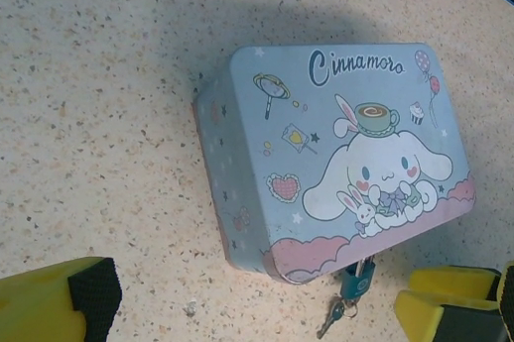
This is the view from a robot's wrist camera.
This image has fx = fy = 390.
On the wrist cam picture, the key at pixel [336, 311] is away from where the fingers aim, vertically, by 0.172 metres down.
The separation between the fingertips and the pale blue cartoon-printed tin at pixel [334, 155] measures 0.134 metres.
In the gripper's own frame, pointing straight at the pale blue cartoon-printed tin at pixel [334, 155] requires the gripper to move down.
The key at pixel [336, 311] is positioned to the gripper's right.
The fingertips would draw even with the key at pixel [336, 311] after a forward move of 0.128 metres.
